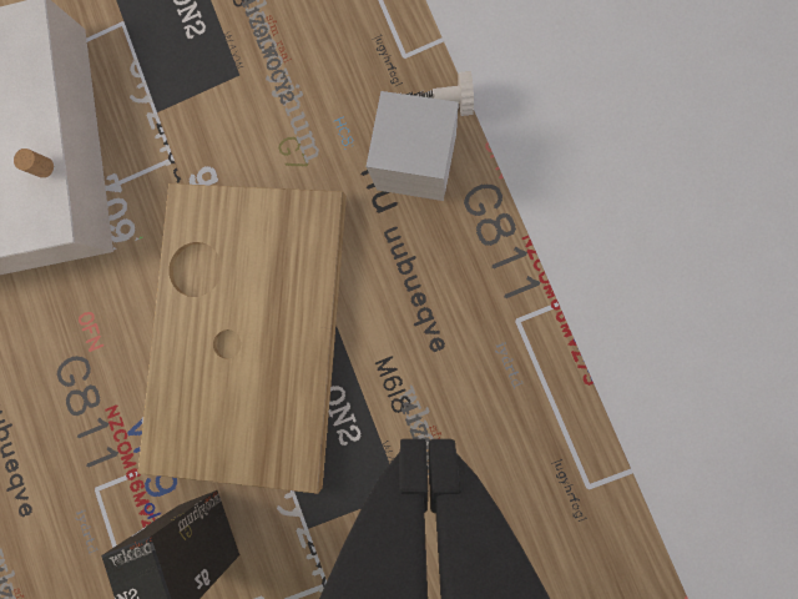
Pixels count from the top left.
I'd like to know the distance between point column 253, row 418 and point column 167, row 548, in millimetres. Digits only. 61
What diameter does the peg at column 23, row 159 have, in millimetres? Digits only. 10
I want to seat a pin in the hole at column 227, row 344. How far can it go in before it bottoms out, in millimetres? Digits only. 3
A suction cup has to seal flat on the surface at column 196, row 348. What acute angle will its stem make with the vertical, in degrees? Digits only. 0
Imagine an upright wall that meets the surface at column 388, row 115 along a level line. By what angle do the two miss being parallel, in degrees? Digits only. 90
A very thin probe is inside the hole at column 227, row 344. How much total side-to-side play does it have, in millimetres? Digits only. 14
